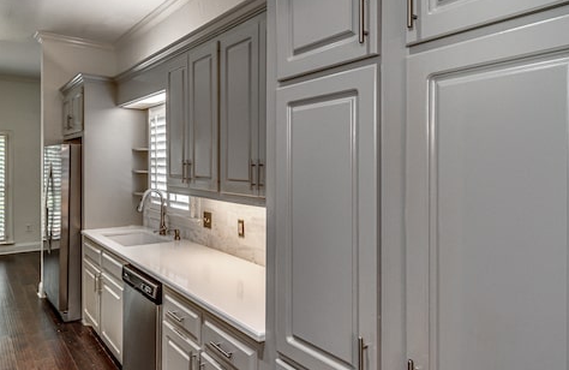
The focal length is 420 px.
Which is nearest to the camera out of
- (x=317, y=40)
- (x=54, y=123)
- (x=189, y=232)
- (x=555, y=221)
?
(x=555, y=221)

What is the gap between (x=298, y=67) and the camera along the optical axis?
1.42m

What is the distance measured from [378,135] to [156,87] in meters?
2.47

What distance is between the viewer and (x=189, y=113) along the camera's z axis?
275 cm

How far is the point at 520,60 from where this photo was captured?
908 mm

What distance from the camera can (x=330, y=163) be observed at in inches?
52.1

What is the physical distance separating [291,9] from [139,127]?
10.3ft

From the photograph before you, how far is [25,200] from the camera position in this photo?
689 centimetres

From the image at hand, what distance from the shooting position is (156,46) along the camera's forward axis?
384cm

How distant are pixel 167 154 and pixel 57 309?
2288mm

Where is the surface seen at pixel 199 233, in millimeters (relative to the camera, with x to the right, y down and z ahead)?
(-687, 391, 3333)

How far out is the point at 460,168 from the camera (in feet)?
3.31

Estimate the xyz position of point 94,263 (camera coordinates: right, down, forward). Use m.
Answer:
(-1.69, 0.70, 3.58)

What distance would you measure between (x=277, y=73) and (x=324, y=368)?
3.29ft

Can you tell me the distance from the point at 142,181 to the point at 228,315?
2.84 meters

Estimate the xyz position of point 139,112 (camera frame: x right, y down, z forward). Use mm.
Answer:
(-1493, -749, 4182)

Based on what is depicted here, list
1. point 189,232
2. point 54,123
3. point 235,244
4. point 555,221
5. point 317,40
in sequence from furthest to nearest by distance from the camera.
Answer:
point 54,123
point 189,232
point 235,244
point 317,40
point 555,221

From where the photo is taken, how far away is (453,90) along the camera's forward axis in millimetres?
1017

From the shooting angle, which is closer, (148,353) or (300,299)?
(300,299)

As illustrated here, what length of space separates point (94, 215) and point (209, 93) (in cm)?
218

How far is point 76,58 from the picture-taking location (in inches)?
176

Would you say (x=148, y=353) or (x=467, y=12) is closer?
(x=467, y=12)

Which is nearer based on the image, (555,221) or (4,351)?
(555,221)
